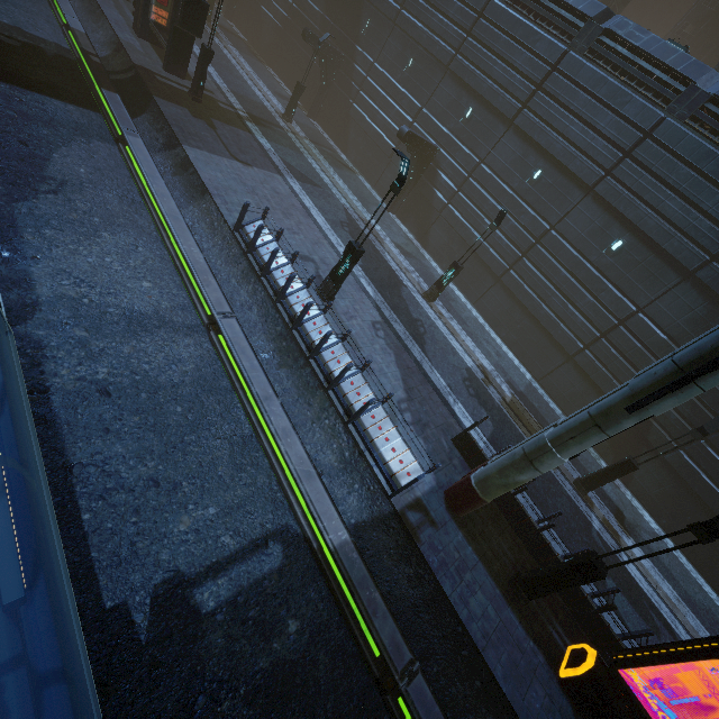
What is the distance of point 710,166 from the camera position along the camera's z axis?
15008 mm

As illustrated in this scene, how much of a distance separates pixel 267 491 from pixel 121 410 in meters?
3.90

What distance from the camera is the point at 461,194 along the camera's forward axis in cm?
2233

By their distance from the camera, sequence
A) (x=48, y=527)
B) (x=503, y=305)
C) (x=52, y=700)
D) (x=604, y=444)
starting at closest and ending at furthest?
(x=52, y=700) < (x=48, y=527) < (x=604, y=444) < (x=503, y=305)

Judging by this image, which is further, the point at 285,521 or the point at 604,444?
the point at 604,444

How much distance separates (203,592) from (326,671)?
2.98 m

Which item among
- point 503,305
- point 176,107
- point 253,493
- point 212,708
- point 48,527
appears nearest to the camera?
point 48,527

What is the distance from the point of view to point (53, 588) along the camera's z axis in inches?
110

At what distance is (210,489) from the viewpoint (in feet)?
27.2

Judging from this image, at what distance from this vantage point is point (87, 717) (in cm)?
258

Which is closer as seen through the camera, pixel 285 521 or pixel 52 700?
pixel 52 700

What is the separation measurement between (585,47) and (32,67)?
81.8 feet

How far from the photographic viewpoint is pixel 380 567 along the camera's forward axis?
9.10 m

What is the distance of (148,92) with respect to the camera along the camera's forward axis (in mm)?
16844

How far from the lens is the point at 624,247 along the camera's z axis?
17391 mm

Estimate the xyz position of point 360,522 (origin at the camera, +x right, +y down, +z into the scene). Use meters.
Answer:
(0.01, 4.34, 9.54)

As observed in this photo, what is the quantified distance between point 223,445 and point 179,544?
7.90 feet

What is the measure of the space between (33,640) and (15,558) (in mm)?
830

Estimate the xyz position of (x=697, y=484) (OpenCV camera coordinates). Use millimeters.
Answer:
(15421, 5722, 16422)

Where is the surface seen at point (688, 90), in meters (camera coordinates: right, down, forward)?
(14.17, -11.60, 15.50)

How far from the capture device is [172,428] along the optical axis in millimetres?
8680

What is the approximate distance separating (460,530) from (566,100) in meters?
21.0

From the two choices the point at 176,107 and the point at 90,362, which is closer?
the point at 90,362
